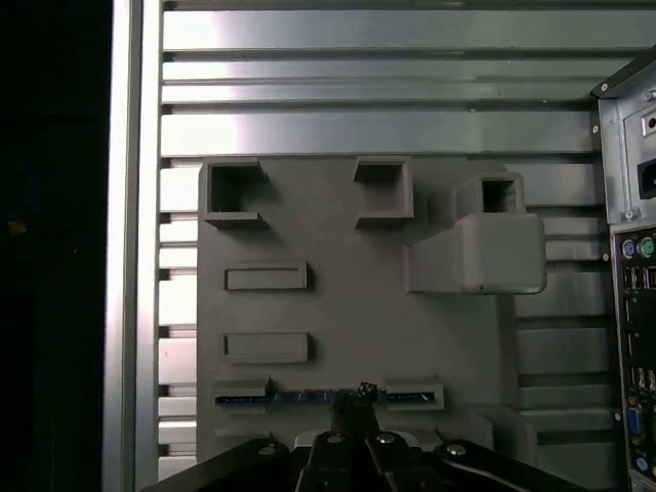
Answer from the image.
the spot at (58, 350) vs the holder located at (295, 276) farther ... The spot at (58, 350).
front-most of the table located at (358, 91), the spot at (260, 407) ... The spot at (260, 407).
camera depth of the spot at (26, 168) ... 1.08 m.
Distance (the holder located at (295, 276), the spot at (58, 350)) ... 1.05 m.
